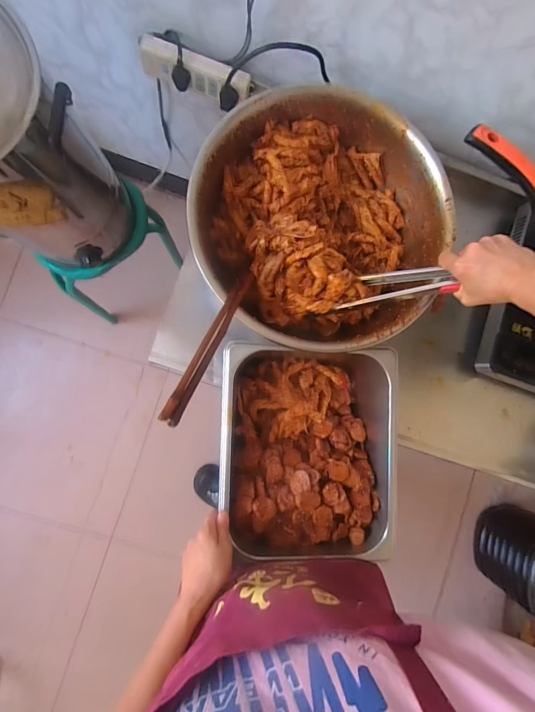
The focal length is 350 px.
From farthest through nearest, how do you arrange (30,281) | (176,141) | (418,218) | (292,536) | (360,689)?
(30,281), (176,141), (418,218), (292,536), (360,689)

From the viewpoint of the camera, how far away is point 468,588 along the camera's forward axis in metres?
1.195

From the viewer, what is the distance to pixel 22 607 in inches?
45.48

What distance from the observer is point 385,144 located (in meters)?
0.573

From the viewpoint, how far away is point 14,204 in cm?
49.8

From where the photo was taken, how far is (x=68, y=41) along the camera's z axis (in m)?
0.734

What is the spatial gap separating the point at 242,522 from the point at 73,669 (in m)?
1.155

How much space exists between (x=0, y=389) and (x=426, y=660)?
1.358 m

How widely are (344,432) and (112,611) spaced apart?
1126 millimetres

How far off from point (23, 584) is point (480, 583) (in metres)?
1.519

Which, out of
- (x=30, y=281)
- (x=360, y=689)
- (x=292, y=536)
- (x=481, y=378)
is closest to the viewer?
(x=360, y=689)

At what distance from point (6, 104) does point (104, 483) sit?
42.13 inches

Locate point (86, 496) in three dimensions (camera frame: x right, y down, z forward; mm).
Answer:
(-598, 467, 1170)

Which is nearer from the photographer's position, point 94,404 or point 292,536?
point 292,536

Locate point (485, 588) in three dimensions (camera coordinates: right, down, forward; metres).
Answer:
(0.728, 0.780, 1.182)

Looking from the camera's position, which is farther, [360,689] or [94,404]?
[94,404]

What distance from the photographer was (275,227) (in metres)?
0.555

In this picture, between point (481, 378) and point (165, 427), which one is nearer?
point (481, 378)

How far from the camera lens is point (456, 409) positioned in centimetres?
71.4

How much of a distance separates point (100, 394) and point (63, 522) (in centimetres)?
43.9

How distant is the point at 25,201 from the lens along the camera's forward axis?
50.4cm

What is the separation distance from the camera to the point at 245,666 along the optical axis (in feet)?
0.788

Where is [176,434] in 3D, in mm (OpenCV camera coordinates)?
(-311, 269, 1204)
